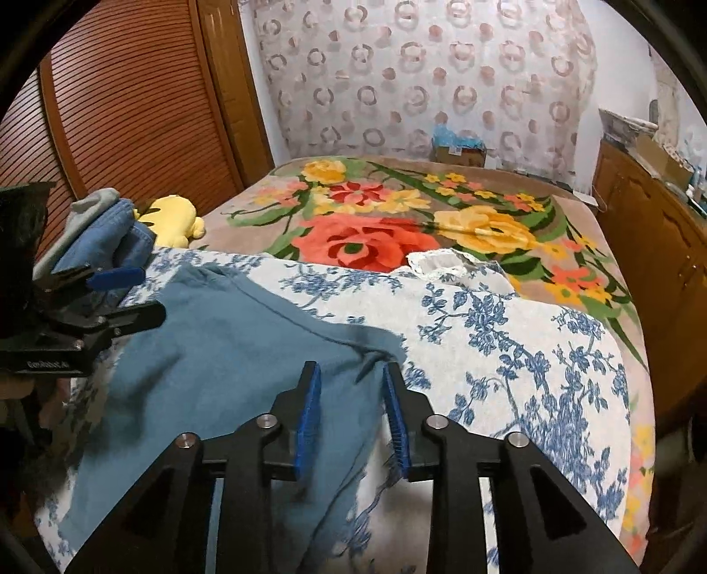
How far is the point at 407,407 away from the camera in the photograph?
0.309 feet

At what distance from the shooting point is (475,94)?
119.3 cm

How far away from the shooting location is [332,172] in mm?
1091

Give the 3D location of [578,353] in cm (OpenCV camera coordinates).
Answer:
(16.2, 3.2, 14.9)

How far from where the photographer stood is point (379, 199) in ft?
3.01

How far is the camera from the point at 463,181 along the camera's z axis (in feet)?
3.24

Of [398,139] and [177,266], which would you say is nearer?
[177,266]

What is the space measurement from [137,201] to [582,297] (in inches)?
53.88

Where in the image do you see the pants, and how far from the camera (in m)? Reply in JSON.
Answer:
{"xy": [221, 367], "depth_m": 0.178}

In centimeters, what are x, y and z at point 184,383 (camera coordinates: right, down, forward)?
(-11.8, 5.4, 17.2)

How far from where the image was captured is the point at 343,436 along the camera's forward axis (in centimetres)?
14.2

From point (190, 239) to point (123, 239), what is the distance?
51.8 cm

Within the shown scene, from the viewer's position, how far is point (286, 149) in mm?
1939

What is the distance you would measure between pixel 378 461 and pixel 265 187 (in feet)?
3.74

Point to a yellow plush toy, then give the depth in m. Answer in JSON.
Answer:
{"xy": [175, 219], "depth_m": 0.659}

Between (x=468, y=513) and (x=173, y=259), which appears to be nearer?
(x=468, y=513)

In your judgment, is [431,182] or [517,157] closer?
[431,182]

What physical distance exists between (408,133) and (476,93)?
54.0 cm

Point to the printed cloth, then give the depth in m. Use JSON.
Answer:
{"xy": [508, 336], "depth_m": 0.169}

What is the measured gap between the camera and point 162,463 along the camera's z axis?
0.196 feet
